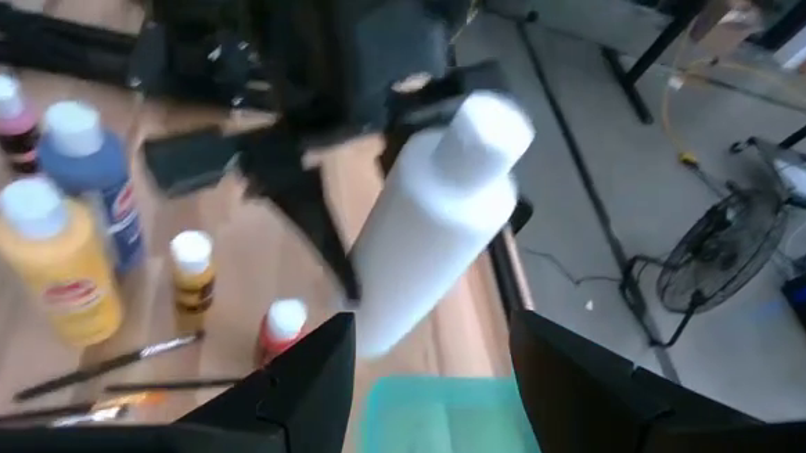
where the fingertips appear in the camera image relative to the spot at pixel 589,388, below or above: Above
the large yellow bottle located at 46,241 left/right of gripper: Left
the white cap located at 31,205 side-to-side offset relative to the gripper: Left by 8.3in
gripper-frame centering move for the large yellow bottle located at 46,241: Left by 8.4in, down by 1.2in
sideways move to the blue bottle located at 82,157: Left by 8.6in
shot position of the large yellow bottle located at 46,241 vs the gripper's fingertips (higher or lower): Higher
